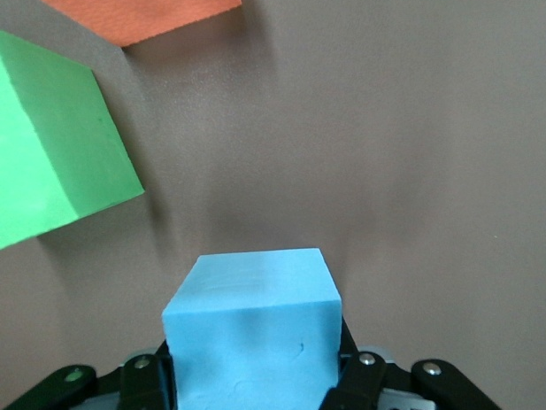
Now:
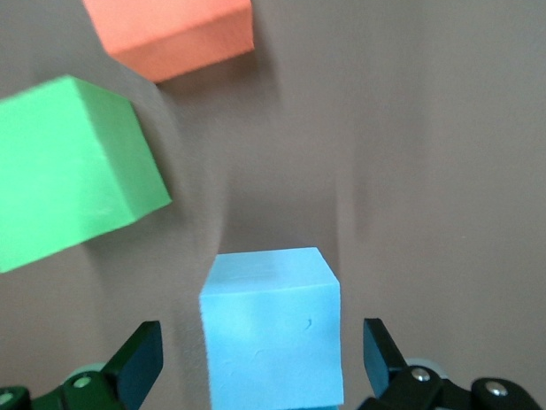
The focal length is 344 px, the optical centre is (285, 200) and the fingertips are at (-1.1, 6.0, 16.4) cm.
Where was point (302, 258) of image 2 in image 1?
[299, 262]
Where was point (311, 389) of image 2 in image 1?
out of view
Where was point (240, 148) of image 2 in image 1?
[226, 128]
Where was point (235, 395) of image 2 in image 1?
out of view
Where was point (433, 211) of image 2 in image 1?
[458, 205]
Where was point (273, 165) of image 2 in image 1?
[266, 149]
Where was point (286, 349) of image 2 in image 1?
[272, 380]
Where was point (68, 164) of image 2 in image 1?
out of view
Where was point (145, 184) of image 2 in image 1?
[103, 171]
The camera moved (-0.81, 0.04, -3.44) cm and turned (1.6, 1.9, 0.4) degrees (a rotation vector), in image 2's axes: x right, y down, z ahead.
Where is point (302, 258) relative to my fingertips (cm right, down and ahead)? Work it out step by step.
Same point in image 1: (299, 262)
Lens distortion: small
Corrected for the turn = (299, 262) rotated by (-1.6, -1.9, -0.4) degrees = (288, 272)
Disparity in x = 288 - 302 = -14 px
Pixels from centre = 288 - 285 = 3 px
Depth = (focal length × move right - pixels from centre × move ahead) / disparity = (344 × (-0.81) - 3 × (-3.44)) / (-14) = (-278.64 - (-10.32)) / (-14) = -268.32 / (-14) = 19.2 cm
Right of the camera = (x - centre x) × depth / focal length = (302 - 285) × 19.2 / 344 = 0.9 cm
Down from the camera = (y - centre y) × depth / focal length = (258 - 200) × 19.2 / 344 = 3.2 cm
Offset = (right, down, depth) - fingertips = (0.9, 3.2, 19.2) - (-1.1, 6.0, 16.4) = (2.0, -2.8, 2.8) cm
Is that point where the fingertips would close? no
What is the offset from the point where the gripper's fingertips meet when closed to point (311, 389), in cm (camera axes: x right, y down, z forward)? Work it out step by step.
Same point in image 1: out of view, so can't triangulate
Estimated depth ≈ 15.6 cm
Right of the camera = (x - centre x) × depth / focal length = (311 - 285) × 15.6 / 344 = 1.2 cm
Down from the camera = (y - centre y) × depth / focal length = (389 - 200) × 15.6 / 344 = 8.6 cm
Offset = (right, down, depth) - fingertips = (1.2, 8.6, 15.6) - (-1.1, 6.0, 16.4) = (2.3, 2.6, -0.8) cm
Is that point where the fingertips would close? no
